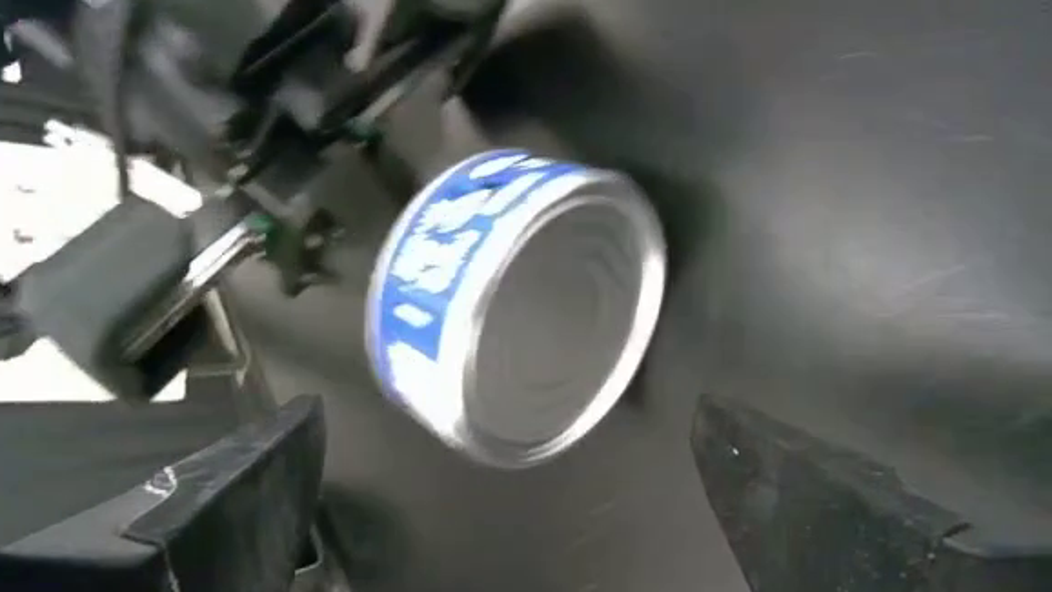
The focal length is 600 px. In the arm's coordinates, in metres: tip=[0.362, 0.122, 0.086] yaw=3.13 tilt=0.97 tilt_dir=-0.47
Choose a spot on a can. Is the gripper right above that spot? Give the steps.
Can: at (466, 275)
Going straight down, the gripper lands at: (760, 396)
Offset right in the picture ≈ -0.028 m
Offset up in the picture ≈ 0.031 m
Picture right, in the arm's axes = (cos(yaw), sin(yaw)) = (cos(3.13), sin(3.13)) = (-1.000, 0.012)
Picture up, in the arm's axes = (-sin(yaw), cos(yaw)) = (-0.012, -1.000)
Move = offset right × picture right + offset up × picture up = -0.028 × (-1.000, 0.012) + 0.031 × (-0.012, -1.000) = (0.028, -0.031) m
Target = tip + move = (0.362, 0.122) + (0.028, -0.031) = (0.390, 0.091) m
Distance to move = √(0.028² + (-0.031)²) = 0.042 m
Lined up (within 0.02 m)? 0.042 ≥ 0.02, so no
